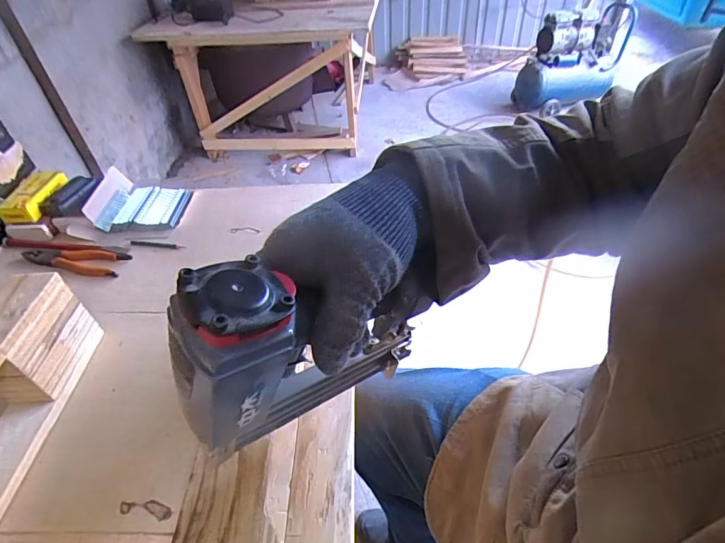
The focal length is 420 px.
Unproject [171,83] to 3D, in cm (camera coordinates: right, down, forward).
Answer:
(-81.6, -80.6, 178.0)

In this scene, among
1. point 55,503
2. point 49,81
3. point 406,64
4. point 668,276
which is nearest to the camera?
point 668,276

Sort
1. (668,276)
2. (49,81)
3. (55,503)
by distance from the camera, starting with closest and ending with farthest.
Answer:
1. (668,276)
2. (55,503)
3. (49,81)

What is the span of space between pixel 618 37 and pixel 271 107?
1.96 m

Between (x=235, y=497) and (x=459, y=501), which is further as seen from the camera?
(x=459, y=501)

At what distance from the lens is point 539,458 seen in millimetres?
380

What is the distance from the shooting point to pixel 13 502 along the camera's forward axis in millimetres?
429

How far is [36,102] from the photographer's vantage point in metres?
1.21

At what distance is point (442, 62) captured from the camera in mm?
2290

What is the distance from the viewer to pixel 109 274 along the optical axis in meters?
0.66

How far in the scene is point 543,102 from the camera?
6.906ft

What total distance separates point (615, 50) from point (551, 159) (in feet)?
8.37

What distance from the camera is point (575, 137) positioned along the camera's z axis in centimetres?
31.6

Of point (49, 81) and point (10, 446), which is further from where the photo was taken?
point (49, 81)

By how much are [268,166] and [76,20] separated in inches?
31.51

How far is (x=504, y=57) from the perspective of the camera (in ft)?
8.17

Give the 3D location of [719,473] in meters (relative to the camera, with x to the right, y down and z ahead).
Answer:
(0.153, 0.086, 0.178)

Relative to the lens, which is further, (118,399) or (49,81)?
(49,81)

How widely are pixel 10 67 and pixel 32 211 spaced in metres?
0.70

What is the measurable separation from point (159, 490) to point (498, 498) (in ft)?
1.14

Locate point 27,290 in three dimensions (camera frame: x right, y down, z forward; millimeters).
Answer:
(-390, 22, 485)

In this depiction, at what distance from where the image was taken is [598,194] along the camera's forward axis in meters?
0.31

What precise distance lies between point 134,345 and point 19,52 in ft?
3.59
